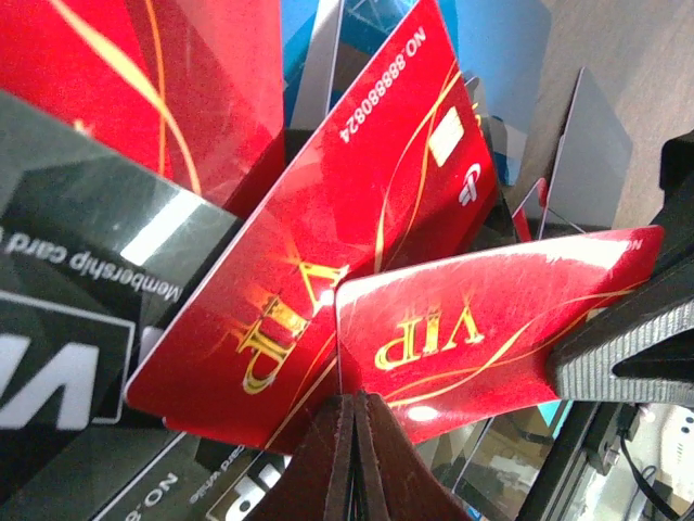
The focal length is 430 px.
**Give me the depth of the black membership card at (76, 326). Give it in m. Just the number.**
0.054

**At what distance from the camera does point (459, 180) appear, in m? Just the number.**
0.102

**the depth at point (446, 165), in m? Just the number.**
0.096

